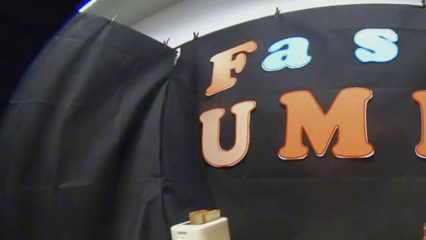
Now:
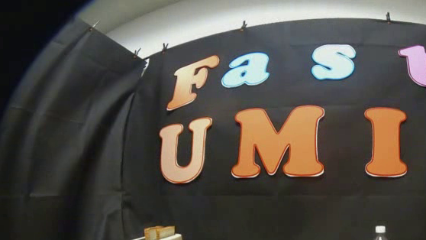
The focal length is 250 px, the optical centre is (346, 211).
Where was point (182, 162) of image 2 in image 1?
[225, 145]
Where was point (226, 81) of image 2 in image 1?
[266, 65]
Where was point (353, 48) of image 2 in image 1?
[394, 32]
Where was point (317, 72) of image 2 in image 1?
[360, 55]
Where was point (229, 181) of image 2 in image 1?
[276, 163]
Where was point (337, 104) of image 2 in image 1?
[384, 86]
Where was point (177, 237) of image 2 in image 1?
[223, 220]
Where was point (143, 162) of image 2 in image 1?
[183, 147]
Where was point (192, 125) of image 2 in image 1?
[235, 109]
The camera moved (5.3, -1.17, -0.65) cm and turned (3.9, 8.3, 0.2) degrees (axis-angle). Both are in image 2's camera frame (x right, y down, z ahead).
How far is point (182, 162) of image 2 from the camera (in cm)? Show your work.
In image 1: (225, 145)
Lens distortion: too large to triangulate
Estimated depth ≈ 85.4 cm
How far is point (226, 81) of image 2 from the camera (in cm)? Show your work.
In image 1: (266, 65)
Lens distortion: too large to triangulate
Estimated depth ≈ 85.9 cm
